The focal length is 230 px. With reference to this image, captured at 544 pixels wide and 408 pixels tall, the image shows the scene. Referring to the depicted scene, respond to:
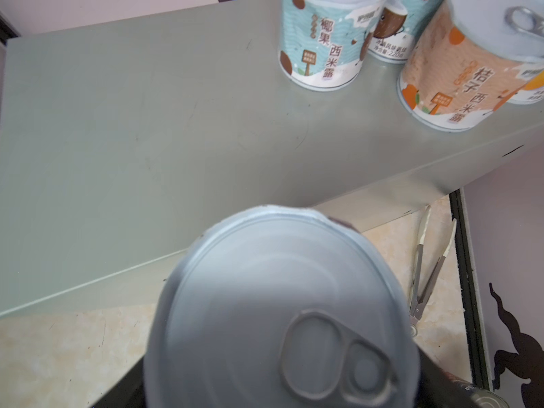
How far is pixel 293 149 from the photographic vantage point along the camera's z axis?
168mm

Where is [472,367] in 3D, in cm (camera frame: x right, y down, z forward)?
(40.0, 30.4, 45.1)

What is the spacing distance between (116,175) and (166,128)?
0.147 ft

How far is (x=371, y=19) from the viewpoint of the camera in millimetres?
144

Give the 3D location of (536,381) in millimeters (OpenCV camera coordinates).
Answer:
(454, 284, 385)

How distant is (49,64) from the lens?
0.19 metres

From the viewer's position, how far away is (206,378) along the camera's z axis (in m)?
0.07

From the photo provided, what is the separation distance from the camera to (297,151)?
0.549ft

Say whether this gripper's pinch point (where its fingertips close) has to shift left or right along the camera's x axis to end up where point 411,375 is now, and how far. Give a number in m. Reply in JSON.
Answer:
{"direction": "right", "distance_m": 0.033}

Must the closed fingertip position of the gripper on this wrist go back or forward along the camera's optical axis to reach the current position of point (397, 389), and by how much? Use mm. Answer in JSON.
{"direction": "back", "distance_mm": 38}

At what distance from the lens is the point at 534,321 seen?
0.40 metres

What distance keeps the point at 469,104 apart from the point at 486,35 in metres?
0.04

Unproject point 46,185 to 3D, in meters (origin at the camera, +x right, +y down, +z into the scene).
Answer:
(-0.146, -0.012, 0.155)

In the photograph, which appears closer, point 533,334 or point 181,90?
point 181,90

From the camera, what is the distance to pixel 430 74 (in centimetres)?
15.3

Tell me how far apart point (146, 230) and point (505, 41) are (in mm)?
237

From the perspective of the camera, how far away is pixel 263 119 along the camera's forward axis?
17.6 cm

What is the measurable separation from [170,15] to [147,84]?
7.9 centimetres

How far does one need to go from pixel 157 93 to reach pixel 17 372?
0.55 metres

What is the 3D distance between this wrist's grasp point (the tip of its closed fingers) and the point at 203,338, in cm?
3.8

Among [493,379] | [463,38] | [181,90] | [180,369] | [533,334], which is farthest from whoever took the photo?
[493,379]

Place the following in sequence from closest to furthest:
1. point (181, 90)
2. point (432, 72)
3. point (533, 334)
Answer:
point (432, 72) → point (181, 90) → point (533, 334)

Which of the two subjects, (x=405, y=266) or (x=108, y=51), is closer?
(x=108, y=51)

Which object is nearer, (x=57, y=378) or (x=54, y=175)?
(x=54, y=175)

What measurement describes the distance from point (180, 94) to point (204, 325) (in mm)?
170

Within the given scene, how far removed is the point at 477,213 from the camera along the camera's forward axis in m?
0.54

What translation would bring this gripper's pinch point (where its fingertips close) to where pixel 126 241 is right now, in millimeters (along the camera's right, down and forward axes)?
(-91, -25, 48)
